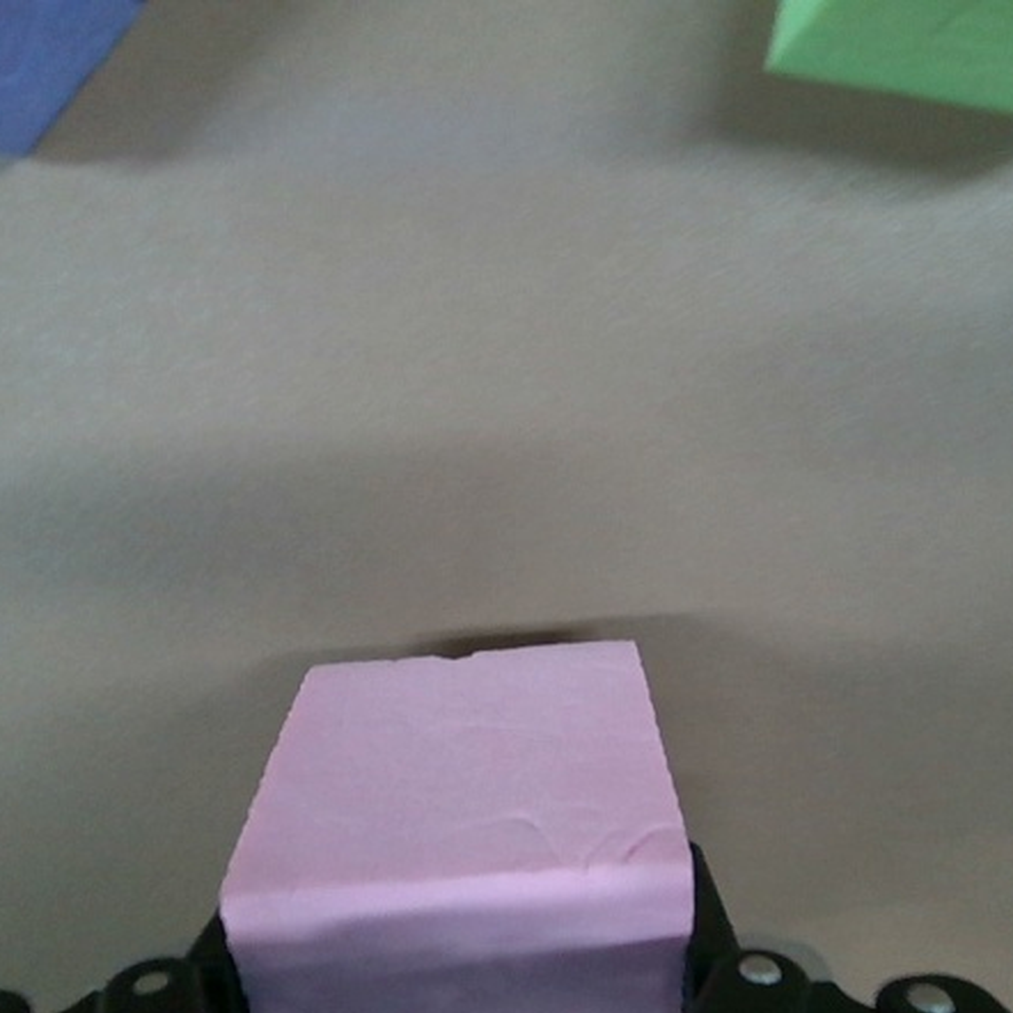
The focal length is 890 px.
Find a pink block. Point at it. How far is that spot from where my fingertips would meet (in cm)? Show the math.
Where the fingertips would meet: pixel (481, 876), depth ≈ 16.4 cm
Pink block: pixel (459, 881), depth ≈ 11.1 cm
Ahead = object depth - fingertip depth = 11.1 - 16.4 = -5.3 cm
Right of the fingertips ≈ 0.1 cm
Down from the fingertips ≈ -1.9 cm
Total distance = √(ahead² + right² + down²) = √((-5.3)² + 0.1² + (-1.9)²) = 5.6 cm
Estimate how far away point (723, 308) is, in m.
0.172
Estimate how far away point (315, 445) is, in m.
0.181
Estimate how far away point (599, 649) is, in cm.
16.4
